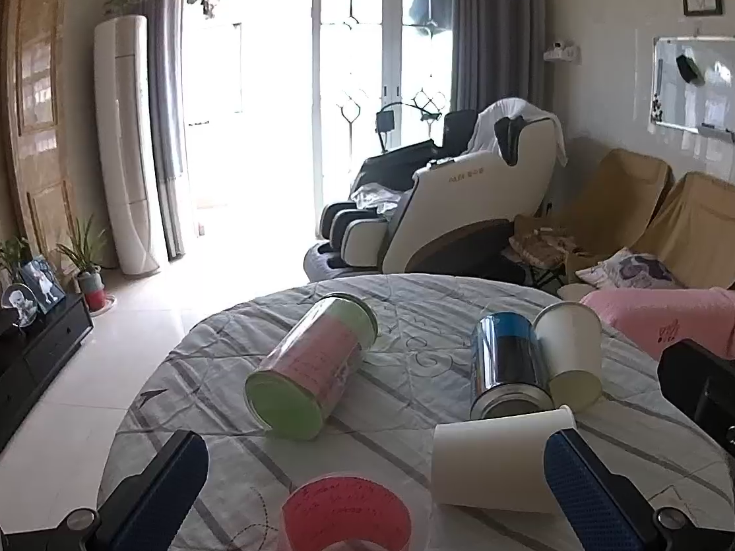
Carrying the blue-and-silver can near (507, 369) to the pink-and-green can near (312, 376) means a horizontal move to the left in the frame.
Sliding the pink-and-green can near (312, 376) over to the white paper cup near (491, 464) would move it in the image in this vertical direction: down.
Left/right direction to push the pink-and-green can near (312, 376) to the white paper cup near (491, 464): right.
In this shot, the vertical image direction of the white paper cup near (491, 464) with respect to the blue-and-silver can near (507, 369) is down.
